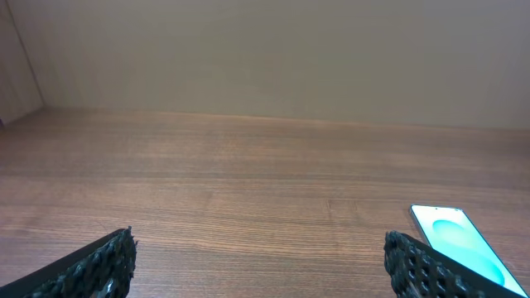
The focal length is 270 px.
The left-right offset of the phone at pixel (451,234) with respect to the end effector is 22.5 cm right.
The phone at pixel (451,234) lies ahead of the gripper tips, along the gripper axis, by 17.3 cm.
